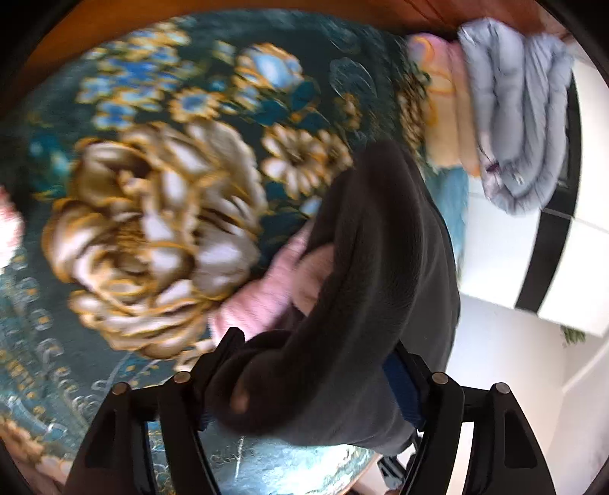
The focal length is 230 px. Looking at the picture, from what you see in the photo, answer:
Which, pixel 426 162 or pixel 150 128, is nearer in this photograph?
pixel 150 128

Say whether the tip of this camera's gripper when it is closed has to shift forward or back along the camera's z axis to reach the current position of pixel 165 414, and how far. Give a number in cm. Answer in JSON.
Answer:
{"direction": "back", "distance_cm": 7.9}

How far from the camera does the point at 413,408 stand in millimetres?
70

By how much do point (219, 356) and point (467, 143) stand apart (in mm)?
620

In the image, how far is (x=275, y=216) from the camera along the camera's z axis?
25.5 cm

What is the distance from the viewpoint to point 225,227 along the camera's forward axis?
0.216 meters

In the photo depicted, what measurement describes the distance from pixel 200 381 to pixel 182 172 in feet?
0.564

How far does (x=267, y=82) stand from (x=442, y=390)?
29.4 centimetres

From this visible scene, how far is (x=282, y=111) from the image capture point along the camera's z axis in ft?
0.734

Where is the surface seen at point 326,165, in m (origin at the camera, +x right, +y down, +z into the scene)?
(0.027, -0.128, 0.290)

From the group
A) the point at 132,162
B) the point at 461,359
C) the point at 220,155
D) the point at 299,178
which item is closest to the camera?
the point at 132,162

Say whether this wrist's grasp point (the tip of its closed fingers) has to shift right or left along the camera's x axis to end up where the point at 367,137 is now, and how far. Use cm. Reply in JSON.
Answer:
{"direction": "right", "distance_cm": 10.2}

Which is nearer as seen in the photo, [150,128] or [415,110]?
[150,128]

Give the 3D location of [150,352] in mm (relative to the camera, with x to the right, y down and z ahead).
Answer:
(-152, 88, 180)

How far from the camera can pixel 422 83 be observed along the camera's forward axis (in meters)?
0.392

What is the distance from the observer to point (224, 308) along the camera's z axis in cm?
21.7

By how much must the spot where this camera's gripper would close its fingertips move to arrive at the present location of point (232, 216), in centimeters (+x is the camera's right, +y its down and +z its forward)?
(-7.2, -8.0, 8.8)

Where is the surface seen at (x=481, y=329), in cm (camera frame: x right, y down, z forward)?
(160.0, 60.7, 164.0)

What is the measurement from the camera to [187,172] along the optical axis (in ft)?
0.578

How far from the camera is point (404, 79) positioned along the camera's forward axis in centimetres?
38.0

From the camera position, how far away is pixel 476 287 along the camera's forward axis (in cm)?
165.3

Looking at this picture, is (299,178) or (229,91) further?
(299,178)

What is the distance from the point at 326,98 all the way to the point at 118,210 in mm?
279

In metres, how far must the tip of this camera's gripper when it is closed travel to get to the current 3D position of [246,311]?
0.100

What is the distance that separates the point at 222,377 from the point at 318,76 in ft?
1.105

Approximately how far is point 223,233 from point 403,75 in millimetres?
532

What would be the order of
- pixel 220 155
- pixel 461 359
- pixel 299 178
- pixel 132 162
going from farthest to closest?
pixel 461 359, pixel 299 178, pixel 220 155, pixel 132 162
